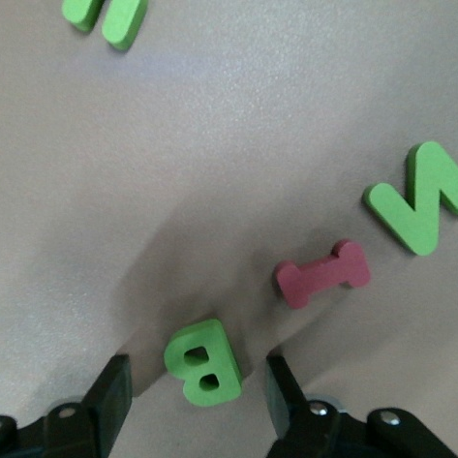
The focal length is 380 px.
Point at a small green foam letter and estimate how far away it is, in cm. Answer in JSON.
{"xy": [198, 357], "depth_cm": 14.8}
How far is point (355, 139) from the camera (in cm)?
13.3
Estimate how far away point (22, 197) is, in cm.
14.2
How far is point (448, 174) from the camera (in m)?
0.127
